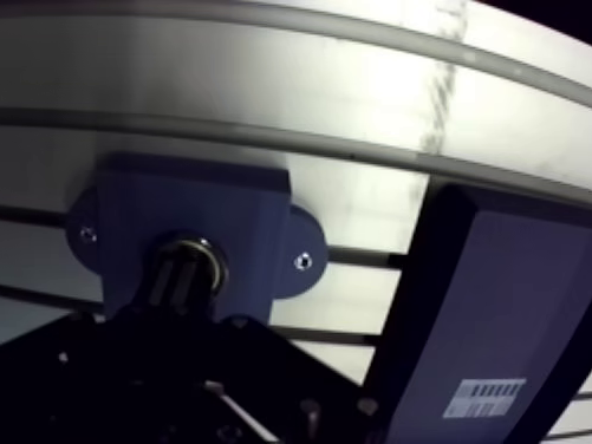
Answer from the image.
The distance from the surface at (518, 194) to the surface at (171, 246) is 15.7cm.
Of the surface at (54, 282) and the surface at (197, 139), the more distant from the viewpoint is the surface at (54, 282).
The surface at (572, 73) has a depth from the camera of 17.3cm.
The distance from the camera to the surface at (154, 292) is 14.9cm.
